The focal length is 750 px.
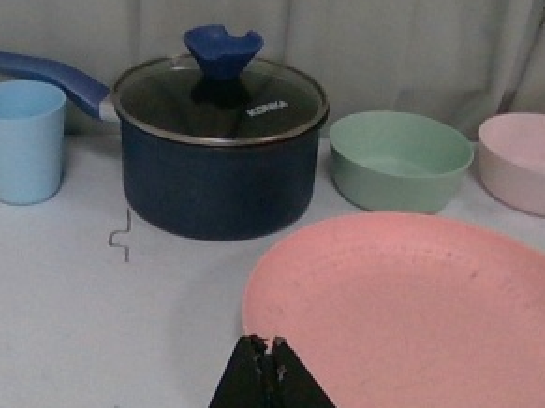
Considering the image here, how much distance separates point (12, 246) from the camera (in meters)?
0.55

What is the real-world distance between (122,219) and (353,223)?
0.18 meters

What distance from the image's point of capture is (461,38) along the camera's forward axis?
2.252 feet

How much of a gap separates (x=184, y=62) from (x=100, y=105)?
0.08m

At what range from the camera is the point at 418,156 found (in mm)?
682

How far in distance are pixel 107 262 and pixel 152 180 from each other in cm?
7.1

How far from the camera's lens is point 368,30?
0.65 meters

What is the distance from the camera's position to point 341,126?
26.41 inches

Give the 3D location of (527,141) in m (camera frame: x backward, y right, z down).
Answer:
(-0.714, 0.230, -0.058)

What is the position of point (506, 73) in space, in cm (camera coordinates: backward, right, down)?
(-69.6, 20.8, -11.7)

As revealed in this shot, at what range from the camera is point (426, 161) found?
2.214 ft

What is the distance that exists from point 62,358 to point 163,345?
63 mm

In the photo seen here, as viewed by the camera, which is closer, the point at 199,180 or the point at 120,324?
the point at 120,324

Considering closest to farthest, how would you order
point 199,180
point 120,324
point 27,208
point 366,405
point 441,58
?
point 366,405
point 120,324
point 199,180
point 27,208
point 441,58

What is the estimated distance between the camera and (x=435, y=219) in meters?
0.55

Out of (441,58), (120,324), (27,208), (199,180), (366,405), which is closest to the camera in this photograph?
(366,405)

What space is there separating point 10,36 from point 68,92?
8.0 cm

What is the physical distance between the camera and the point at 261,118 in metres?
0.55

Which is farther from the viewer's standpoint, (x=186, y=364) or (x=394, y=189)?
(x=394, y=189)

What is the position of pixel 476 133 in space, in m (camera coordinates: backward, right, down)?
(-0.733, 0.190, -0.067)

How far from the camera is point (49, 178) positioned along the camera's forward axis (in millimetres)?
591

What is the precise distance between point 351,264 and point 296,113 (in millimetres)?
119
